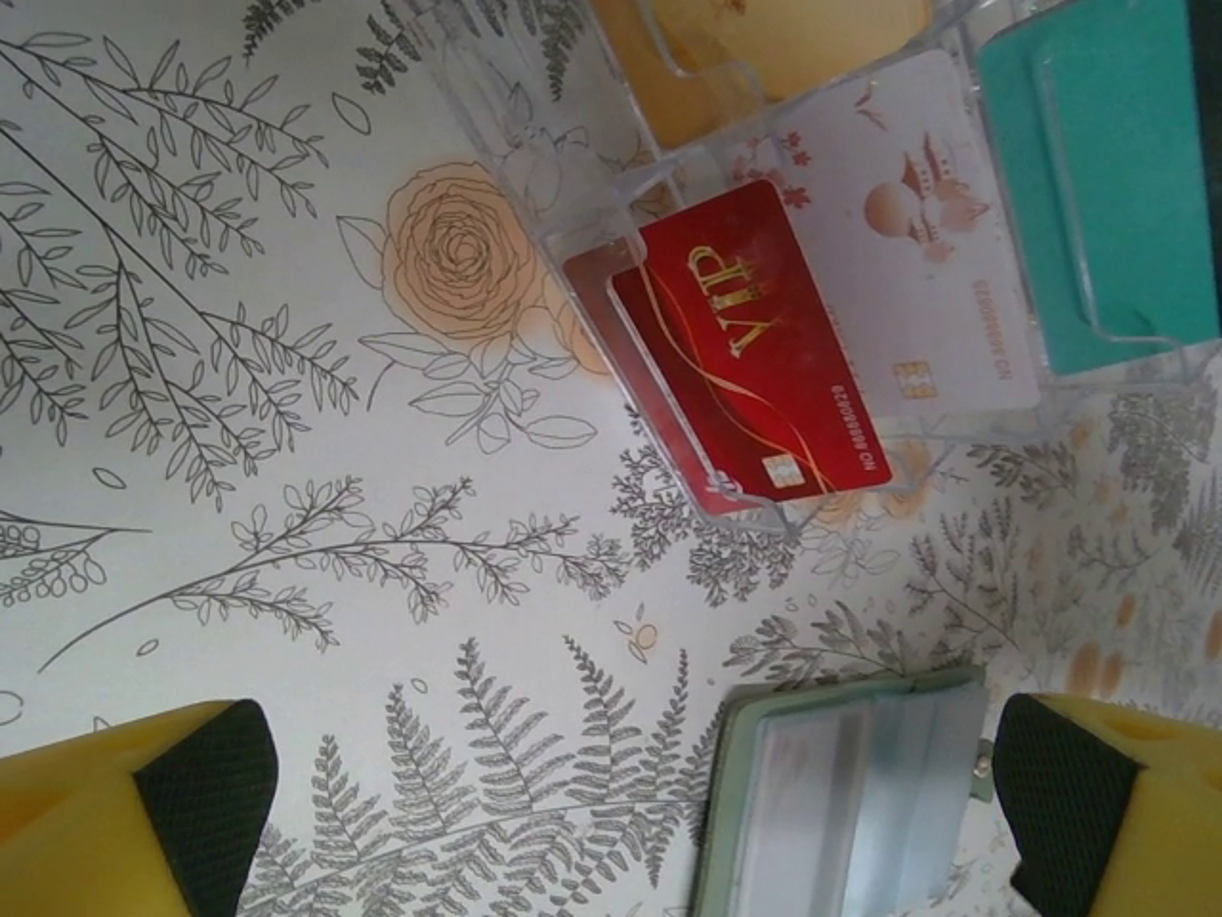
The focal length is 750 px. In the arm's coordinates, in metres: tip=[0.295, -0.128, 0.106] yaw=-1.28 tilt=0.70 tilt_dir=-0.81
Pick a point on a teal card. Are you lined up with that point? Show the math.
Teal card: at (1127, 172)
Going straight down, the gripper lands at: (383, 564)
Offset right in the image: about 0.134 m
Offset up in the image: about 0.082 m
Image right, in the arm's axes = (cos(yaw), sin(yaw)) = (cos(-1.28), sin(-1.28)) = (0.287, -0.958)
Image up, in the arm's axes = (-sin(yaw), cos(yaw)) = (0.958, 0.287)
Move = offset right * image right + offset up * image up = 0.134 * (0.287, -0.958) + 0.082 * (0.958, 0.287) = (0.117, -0.105) m
New position = tip + move = (0.295, -0.128) + (0.117, -0.105) = (0.412, -0.233) m
Distance to move = sqrt(0.117^2 + (-0.105)^2) = 0.157 m
Lined up (within 0.02 m)? 0.157 >= 0.02, so no
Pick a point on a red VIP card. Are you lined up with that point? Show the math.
Red VIP card: at (753, 344)
Going straight down, the gripper lands at: (383, 564)
Offset right in the image: about 0.079 m
Offset up in the image: about 0.046 m
Image right, in the arm's axes = (cos(yaw), sin(yaw)) = (cos(-1.28), sin(-1.28)) = (0.287, -0.958)
Image up, in the arm's axes = (-sin(yaw), cos(yaw)) = (0.958, 0.287)
Move = offset right * image right + offset up * image up = 0.079 * (0.287, -0.958) + 0.046 * (0.958, 0.287) = (0.067, -0.062) m
New position = tip + move = (0.295, -0.128) + (0.067, -0.062) = (0.362, -0.190) m
Distance to move = sqrt(0.067^2 + (-0.062)^2) = 0.091 m
Lined up (within 0.02 m)? 0.091 >= 0.02, so no
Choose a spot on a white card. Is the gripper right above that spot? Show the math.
White card: at (917, 249)
Going straight down, the gripper lands at: (383, 564)
Offset right in the image: about 0.100 m
Offset up in the image: about 0.067 m
Image right, in the arm's axes = (cos(yaw), sin(yaw)) = (cos(-1.28), sin(-1.28)) = (0.287, -0.958)
Image up, in the arm's axes = (-sin(yaw), cos(yaw)) = (0.958, 0.287)
Move = offset right * image right + offset up * image up = 0.100 * (0.287, -0.958) + 0.067 * (0.958, 0.287) = (0.093, -0.077) m
New position = tip + move = (0.295, -0.128) + (0.093, -0.077) = (0.388, -0.205) m
Distance to move = sqrt(0.093^2 + (-0.077)^2) = 0.121 m
Lined up (within 0.02 m)? 0.121 >= 0.02, so no
